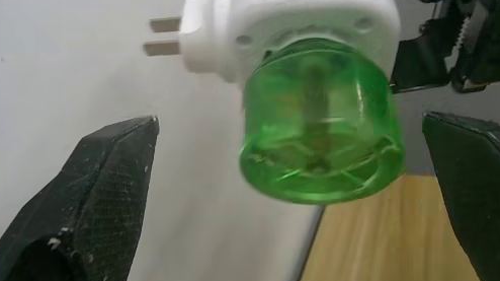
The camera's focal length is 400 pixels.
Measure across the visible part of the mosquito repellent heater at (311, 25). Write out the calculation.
Actual span: about 6.4 cm
Edge pixels: (179, 25), (400, 25)
Span in pixels = 400 - 179 = 221 px
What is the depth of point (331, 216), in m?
0.49
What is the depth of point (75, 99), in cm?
17.0
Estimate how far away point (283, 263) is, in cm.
37.3
